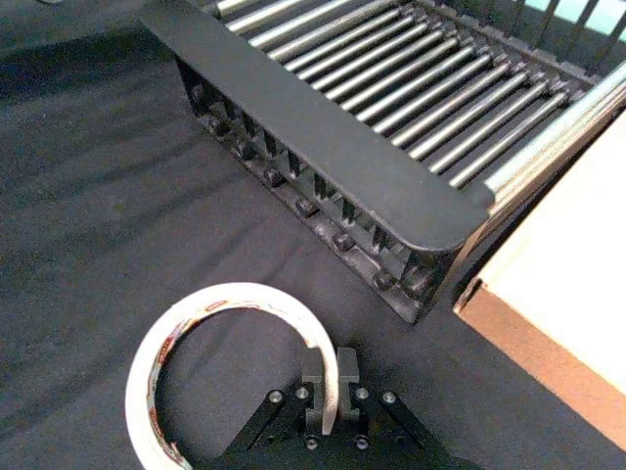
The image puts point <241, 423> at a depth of 0.177 m.
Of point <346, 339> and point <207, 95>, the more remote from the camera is point <207, 95>.
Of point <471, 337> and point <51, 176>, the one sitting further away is point <51, 176>.
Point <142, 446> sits 0.165 m from the camera.
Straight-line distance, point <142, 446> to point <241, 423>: 0.043 m.
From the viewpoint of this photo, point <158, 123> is 0.296 m away.
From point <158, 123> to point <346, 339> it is 0.220 m.
